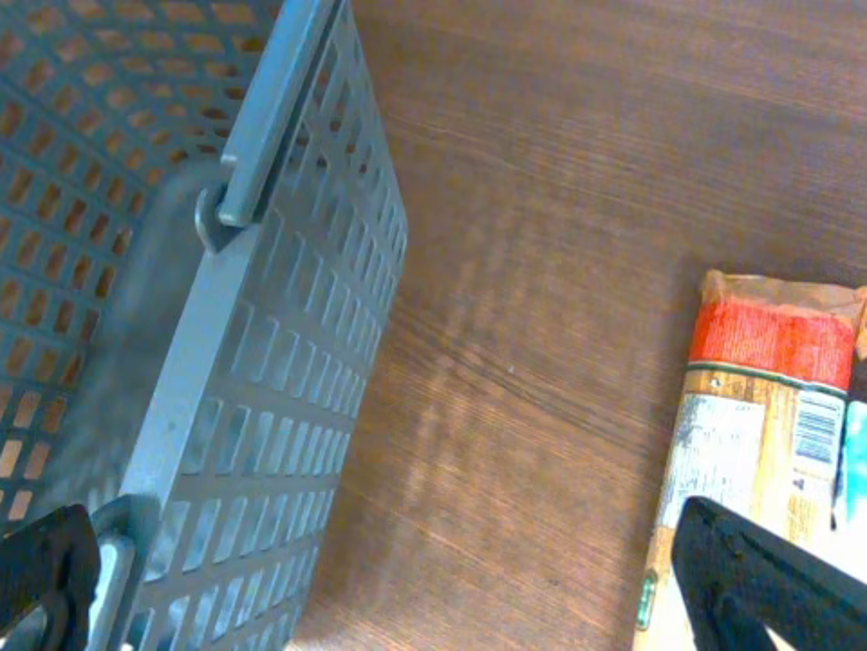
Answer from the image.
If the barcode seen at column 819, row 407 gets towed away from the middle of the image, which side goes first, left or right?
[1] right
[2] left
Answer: [1]
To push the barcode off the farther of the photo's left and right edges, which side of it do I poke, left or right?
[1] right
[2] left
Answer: [1]
